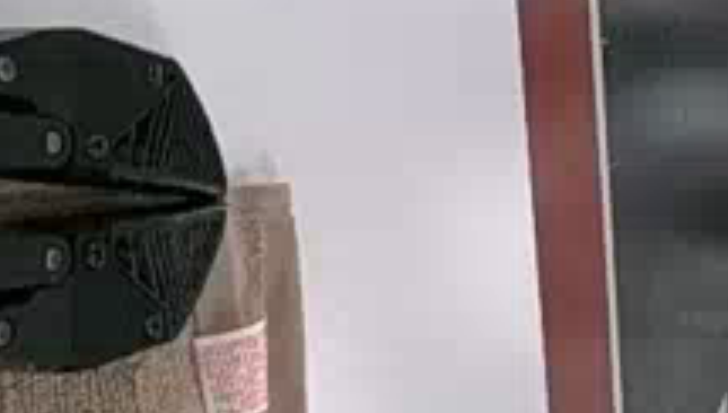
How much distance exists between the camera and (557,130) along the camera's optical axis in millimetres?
2649

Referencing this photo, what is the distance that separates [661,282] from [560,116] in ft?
5.27

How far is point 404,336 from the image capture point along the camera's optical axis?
1.023 ft

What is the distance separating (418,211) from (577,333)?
2.72 metres

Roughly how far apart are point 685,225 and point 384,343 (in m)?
4.36

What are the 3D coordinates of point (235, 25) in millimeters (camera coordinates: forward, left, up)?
(234, 39, 56)

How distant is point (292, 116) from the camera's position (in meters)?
0.26

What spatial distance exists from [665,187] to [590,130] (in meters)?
1.17

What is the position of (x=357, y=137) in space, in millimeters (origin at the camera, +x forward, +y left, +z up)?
(284, 2, 27)

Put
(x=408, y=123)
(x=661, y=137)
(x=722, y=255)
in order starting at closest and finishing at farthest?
1. (x=408, y=123)
2. (x=661, y=137)
3. (x=722, y=255)

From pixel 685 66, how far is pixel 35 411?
4.53 meters

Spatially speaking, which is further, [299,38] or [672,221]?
[672,221]

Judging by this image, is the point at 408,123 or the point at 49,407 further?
the point at 408,123

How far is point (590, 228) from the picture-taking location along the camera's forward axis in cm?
295.4

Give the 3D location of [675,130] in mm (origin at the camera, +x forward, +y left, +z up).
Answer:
(3981, -1777, 437)

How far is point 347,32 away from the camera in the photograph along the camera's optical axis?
276mm

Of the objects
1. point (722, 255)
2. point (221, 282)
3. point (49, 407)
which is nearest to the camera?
point (49, 407)

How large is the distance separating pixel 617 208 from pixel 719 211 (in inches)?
90.74

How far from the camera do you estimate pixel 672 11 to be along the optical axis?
385.0cm

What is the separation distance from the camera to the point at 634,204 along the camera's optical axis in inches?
133.56

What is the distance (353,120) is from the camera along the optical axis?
0.28m

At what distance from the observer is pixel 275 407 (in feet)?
0.79

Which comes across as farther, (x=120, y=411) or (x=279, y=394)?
(x=279, y=394)
